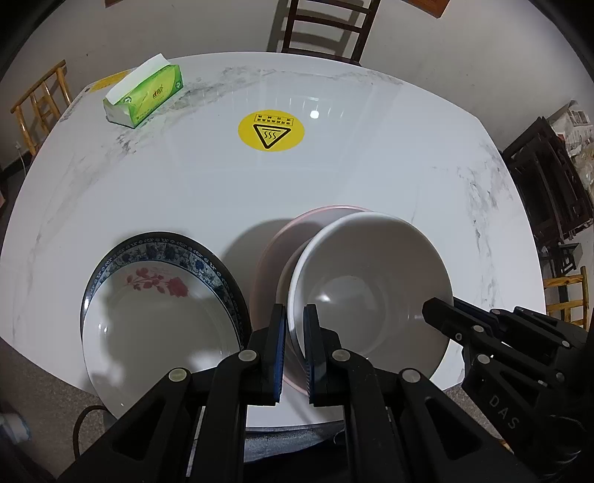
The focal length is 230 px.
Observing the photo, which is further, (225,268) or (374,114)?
(374,114)

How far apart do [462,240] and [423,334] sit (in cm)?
25.2

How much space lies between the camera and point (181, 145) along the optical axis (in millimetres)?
273

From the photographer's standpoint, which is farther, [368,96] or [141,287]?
[368,96]

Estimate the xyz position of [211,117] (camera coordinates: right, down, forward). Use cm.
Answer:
(-13.4, -21.3, 29.8)

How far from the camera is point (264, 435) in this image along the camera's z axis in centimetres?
19.0

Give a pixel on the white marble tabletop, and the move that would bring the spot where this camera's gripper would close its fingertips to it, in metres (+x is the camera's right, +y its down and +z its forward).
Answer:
(186, 186), offset (-0.137, -0.118, 0.123)

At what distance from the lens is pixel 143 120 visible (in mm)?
279

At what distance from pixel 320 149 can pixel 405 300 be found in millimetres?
240

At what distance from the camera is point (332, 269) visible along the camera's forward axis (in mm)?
163

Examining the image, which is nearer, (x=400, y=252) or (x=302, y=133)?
(x=400, y=252)

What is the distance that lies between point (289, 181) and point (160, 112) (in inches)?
10.83

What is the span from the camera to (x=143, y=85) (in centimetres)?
23.7

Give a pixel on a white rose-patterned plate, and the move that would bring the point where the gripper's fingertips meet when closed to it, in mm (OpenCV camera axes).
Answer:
[156, 316], offset (-141, 30, 64)

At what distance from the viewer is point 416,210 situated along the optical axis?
0.975 feet

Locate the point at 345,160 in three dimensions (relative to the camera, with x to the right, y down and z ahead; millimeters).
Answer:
(70, -131, 303)

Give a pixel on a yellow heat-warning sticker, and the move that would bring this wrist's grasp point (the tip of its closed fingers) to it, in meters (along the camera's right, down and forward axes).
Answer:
(271, 130), offset (-0.036, -0.215, 0.172)

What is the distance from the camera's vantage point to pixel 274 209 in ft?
0.857

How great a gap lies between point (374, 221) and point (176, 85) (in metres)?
0.427

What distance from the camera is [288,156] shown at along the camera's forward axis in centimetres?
29.0

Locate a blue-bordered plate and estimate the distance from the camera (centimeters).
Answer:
(178, 249), 20.5 centimeters

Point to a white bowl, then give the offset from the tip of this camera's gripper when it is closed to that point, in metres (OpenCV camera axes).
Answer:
(371, 282), offset (0.059, -0.011, 0.039)

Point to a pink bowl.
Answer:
(275, 242)
